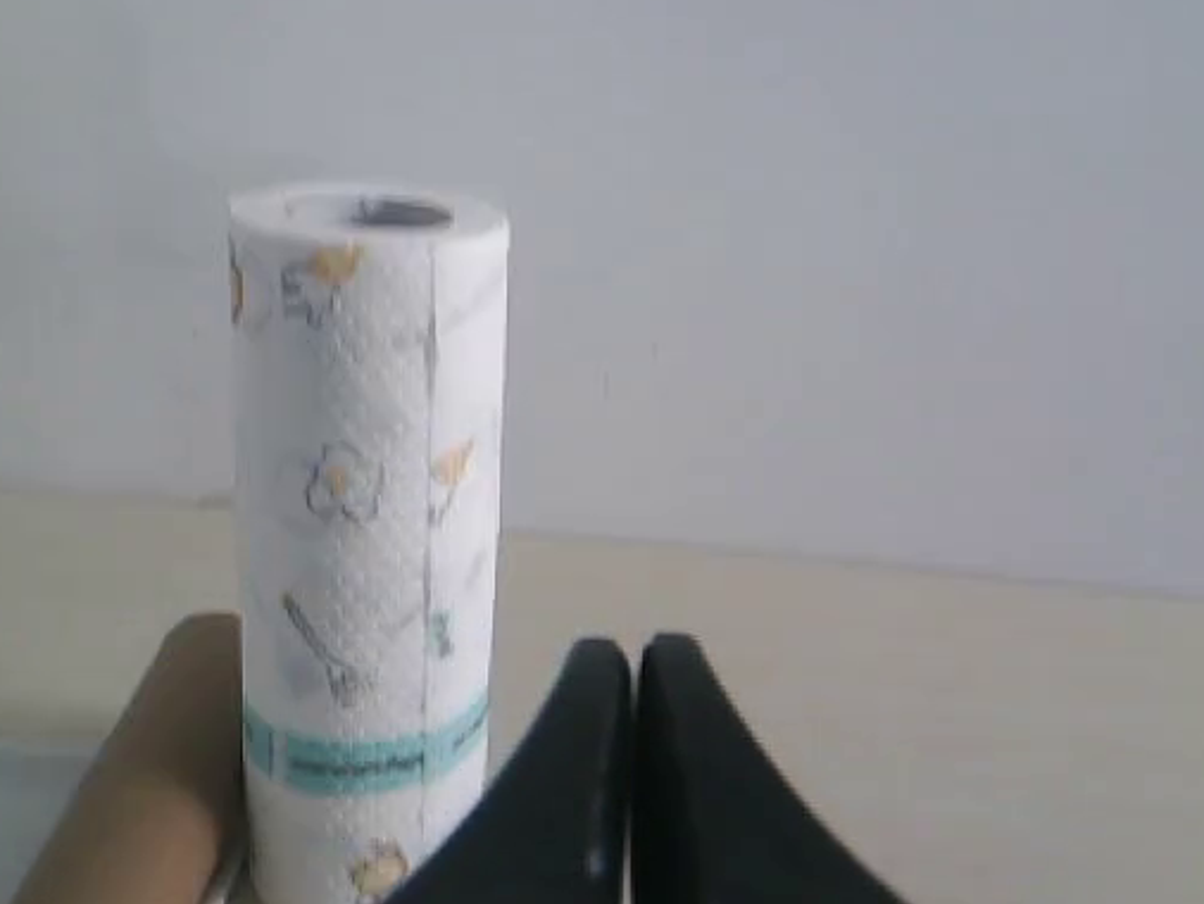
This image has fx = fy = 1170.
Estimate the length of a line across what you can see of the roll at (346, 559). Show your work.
Physical size ≈ 7.6 cm
Opposite edges: (239, 559), (496, 559)
Size in the image = 496 - 239 = 257 px
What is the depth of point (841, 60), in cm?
54.7
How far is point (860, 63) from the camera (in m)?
0.547
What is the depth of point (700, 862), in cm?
7.7
